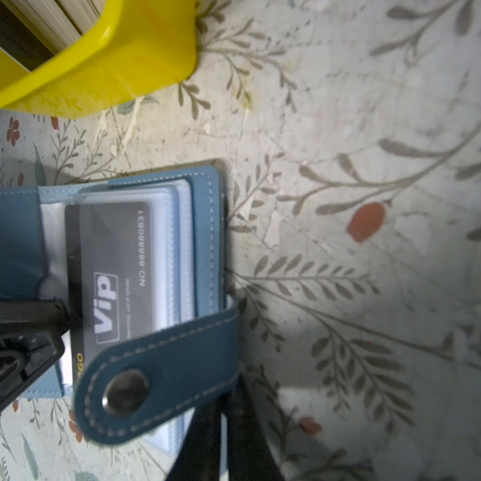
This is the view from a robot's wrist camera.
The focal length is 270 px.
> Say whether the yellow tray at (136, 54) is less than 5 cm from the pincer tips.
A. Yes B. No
B. No
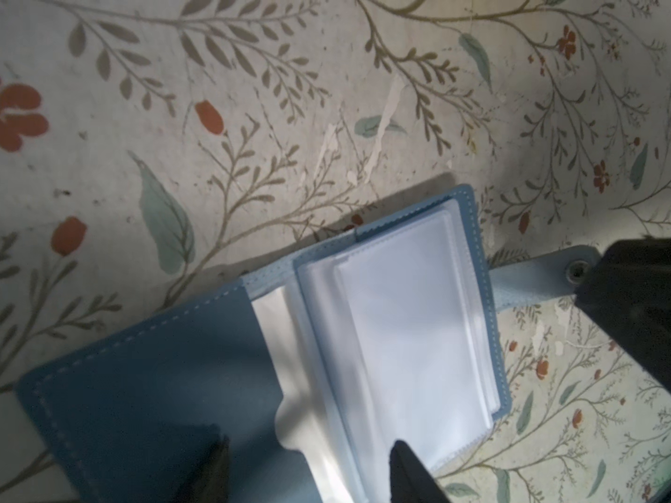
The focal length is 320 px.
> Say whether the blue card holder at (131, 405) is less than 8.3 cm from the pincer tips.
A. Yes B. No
A. Yes
